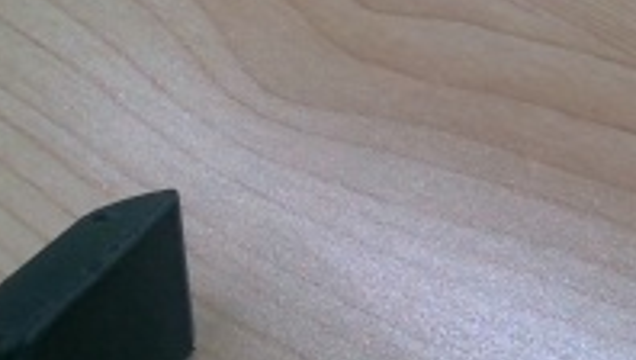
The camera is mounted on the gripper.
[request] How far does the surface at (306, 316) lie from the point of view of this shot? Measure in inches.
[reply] 4.2 in
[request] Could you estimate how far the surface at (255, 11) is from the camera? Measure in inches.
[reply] 5.4 in
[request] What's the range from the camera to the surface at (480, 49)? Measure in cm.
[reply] 12.5 cm
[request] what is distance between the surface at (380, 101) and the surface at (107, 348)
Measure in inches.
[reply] 2.6 in
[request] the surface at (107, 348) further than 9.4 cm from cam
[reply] no
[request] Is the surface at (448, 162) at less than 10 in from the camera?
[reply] yes
